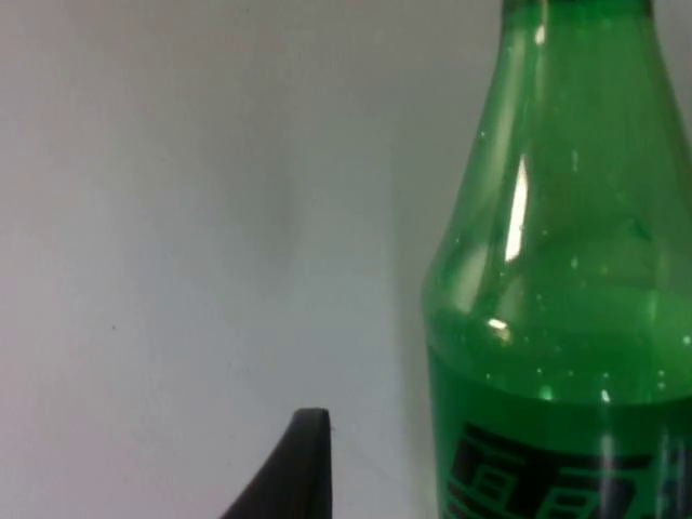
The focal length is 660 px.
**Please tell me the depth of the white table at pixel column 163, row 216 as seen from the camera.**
It's 167 millimetres away.

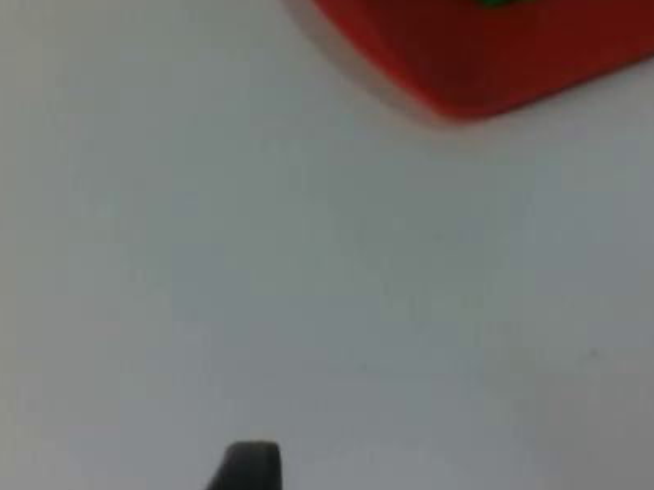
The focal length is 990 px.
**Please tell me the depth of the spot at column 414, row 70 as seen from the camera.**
It's 565 millimetres away.

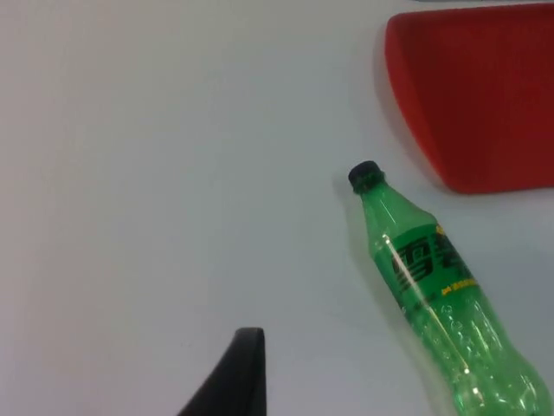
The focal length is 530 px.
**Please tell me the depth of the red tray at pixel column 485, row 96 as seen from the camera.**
It's 572 millimetres away.

